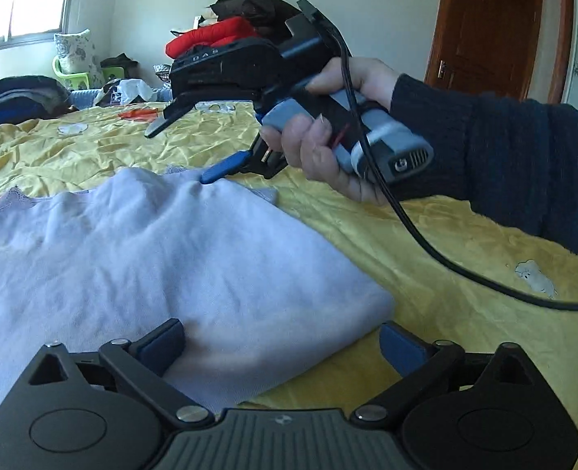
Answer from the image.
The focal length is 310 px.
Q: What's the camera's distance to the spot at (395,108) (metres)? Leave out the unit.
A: 0.174
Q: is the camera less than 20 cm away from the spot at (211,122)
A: No
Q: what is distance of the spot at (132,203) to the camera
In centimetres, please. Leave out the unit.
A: 23.5
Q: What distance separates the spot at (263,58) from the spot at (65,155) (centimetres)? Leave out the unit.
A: 30.9
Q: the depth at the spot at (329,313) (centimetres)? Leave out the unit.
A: 17.0
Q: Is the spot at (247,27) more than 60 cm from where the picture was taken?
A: Yes
